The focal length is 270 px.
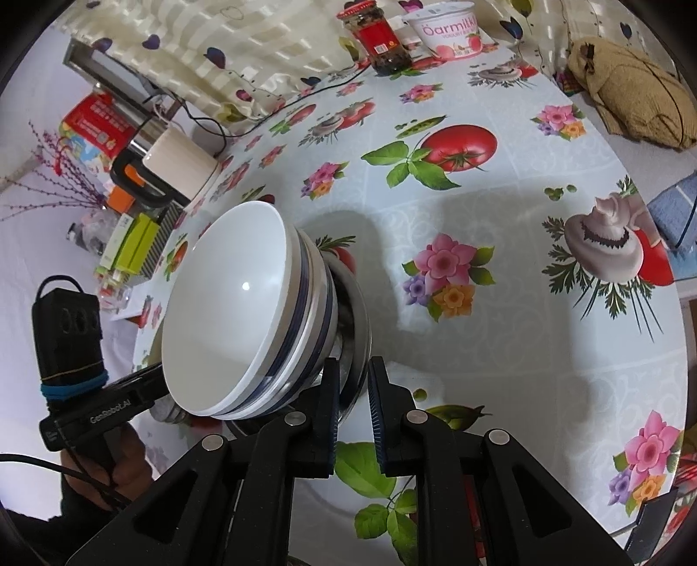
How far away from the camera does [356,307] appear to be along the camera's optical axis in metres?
0.130

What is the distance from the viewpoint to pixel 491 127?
0.570ft

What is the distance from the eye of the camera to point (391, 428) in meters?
0.074

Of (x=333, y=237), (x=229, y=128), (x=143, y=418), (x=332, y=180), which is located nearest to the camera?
(x=333, y=237)

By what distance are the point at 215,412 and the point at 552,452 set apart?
0.156 meters

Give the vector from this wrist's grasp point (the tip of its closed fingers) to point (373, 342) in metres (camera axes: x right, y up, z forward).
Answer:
(0.015, 0.008, 0.034)

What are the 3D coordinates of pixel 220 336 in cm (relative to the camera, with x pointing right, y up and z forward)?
(-7.7, -2.4, 14.8)

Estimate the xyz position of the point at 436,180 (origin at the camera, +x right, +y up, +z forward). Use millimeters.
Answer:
(68, 89, 184)

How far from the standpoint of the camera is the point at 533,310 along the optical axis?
11.8 centimetres

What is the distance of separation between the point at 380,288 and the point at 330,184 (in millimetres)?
138

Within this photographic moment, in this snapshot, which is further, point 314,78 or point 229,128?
point 229,128

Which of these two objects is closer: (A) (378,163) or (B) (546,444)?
(B) (546,444)

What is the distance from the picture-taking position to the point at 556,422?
9.0 cm

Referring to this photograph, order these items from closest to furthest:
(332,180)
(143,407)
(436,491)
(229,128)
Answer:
(436,491), (143,407), (332,180), (229,128)

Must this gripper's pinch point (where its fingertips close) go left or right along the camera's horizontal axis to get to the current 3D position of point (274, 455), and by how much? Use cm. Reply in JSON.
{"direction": "left", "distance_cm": 2.1}

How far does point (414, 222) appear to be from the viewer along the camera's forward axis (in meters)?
0.181

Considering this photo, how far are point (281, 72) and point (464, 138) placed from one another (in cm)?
47.9

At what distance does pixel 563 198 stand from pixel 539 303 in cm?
7.7

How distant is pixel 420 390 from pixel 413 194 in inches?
5.55

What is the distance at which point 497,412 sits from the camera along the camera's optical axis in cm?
11.0

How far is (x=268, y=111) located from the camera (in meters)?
0.526

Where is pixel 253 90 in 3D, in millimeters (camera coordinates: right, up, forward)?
(-211, 460, 442)

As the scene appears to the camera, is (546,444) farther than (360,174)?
No

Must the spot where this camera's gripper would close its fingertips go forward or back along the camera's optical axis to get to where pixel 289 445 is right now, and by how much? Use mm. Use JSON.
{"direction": "back", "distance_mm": 61}

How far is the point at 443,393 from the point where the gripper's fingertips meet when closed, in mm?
51

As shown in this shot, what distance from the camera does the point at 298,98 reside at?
0.472 metres

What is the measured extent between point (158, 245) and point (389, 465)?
71.0 centimetres
